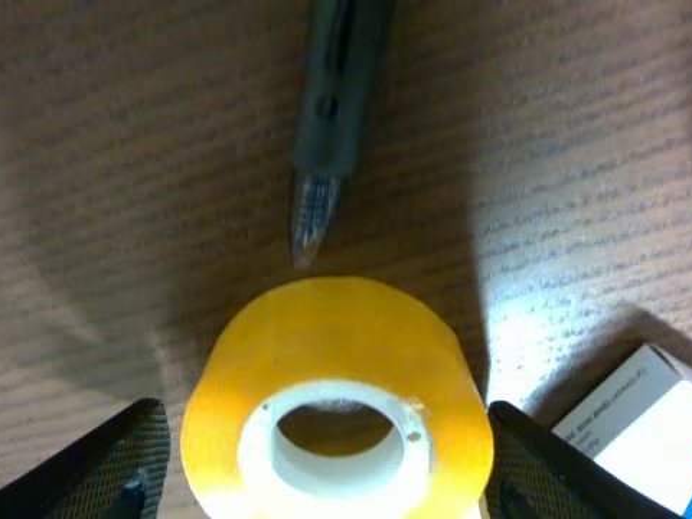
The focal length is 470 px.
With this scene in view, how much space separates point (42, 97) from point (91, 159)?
1.2cm

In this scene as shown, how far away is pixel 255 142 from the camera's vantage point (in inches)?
3.07

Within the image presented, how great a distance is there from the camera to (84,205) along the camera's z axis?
3.19 inches

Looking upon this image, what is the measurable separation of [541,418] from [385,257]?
0.051m

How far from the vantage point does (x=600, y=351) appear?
0.095m

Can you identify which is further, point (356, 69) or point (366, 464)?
point (366, 464)

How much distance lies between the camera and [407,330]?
0.257 feet

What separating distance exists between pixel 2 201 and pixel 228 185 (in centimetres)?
4.1

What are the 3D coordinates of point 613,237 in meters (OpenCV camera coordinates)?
(0.048, -0.004, 0.086)

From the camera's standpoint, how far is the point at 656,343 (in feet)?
0.310

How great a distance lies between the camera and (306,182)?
0.074m

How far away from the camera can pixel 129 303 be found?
89 millimetres

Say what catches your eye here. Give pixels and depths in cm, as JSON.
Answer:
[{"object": "dark grey pen", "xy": [332, 87], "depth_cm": 6.7}, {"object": "yellow tape roll", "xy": [332, 362], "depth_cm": 7.0}]

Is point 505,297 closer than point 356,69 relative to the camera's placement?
No

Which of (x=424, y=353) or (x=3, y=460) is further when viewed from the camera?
(x=3, y=460)

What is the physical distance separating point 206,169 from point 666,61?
0.076m

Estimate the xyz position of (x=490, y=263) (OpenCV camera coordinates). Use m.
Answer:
(0.026, 0.001, 0.087)

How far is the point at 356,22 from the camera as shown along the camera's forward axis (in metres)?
0.064
